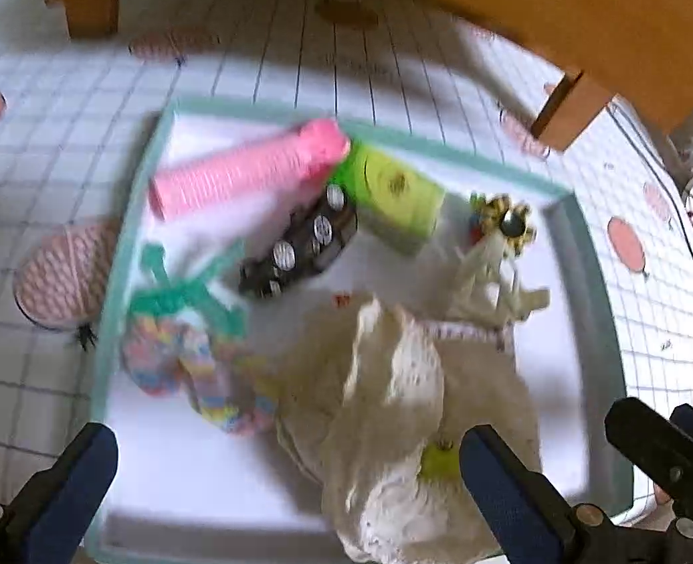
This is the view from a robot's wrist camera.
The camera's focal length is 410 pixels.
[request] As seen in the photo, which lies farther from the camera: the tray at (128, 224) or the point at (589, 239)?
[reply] point at (589, 239)
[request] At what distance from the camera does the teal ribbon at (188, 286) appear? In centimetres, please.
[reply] 17.6
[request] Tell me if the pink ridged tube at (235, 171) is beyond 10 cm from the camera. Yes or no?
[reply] Yes.
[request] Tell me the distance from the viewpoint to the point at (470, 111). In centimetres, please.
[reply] 34.7
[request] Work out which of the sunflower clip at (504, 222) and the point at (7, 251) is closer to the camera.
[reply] point at (7, 251)
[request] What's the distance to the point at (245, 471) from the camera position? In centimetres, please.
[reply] 16.3
